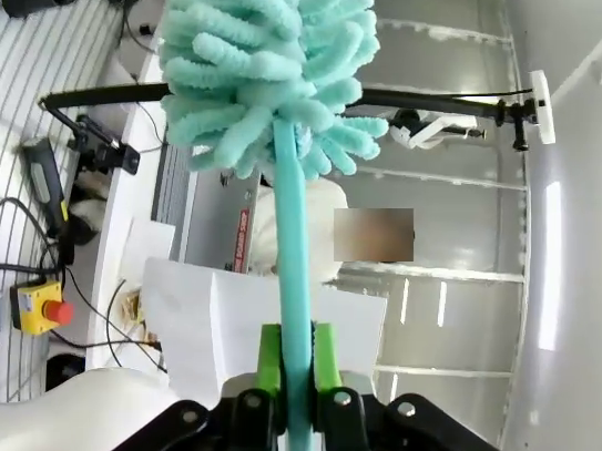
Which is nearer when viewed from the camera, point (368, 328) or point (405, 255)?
point (368, 328)

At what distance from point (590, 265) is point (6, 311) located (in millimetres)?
2420

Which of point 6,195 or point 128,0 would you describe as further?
point 128,0

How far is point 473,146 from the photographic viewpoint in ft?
8.249

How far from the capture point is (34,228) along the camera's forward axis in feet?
1.866

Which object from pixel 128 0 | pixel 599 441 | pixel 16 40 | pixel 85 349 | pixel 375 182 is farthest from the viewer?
pixel 375 182

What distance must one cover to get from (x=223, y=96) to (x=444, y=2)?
338.8cm

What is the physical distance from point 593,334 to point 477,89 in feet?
5.944

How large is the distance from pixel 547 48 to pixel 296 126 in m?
3.034

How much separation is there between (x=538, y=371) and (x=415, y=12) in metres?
2.727

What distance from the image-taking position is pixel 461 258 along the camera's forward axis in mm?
2383

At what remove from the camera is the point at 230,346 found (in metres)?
0.574

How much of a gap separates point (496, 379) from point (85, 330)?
2403mm

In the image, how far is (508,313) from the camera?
227.8cm

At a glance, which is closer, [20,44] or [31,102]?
[20,44]

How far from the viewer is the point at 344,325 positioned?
53.2 cm

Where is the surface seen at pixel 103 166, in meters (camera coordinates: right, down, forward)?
(-0.356, -0.109, 0.662)

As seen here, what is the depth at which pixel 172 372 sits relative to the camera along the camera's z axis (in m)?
0.605

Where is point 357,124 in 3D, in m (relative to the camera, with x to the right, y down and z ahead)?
(0.023, -0.040, 0.156)

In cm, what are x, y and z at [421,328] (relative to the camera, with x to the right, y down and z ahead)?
(74.5, 62.6, 233.3)

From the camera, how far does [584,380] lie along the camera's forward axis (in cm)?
164.7

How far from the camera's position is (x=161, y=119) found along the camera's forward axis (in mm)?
790

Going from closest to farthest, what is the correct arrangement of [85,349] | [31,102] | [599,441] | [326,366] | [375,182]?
[326,366] → [31,102] → [85,349] → [599,441] → [375,182]
